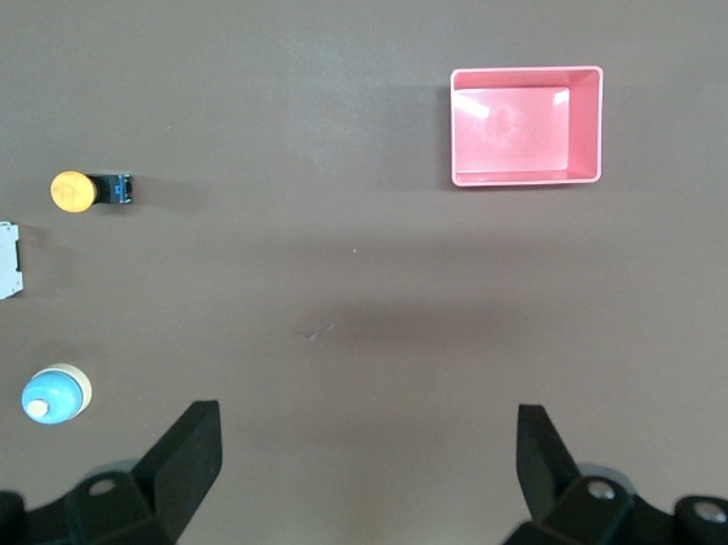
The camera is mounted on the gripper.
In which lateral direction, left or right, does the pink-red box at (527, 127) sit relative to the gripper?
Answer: right
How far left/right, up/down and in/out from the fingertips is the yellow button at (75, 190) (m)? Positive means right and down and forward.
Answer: [-0.296, -0.064, +0.316]
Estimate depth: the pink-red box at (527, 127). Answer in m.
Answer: 0.547
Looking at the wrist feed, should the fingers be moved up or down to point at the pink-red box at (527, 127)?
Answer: up
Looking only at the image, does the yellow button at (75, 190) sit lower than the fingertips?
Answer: no
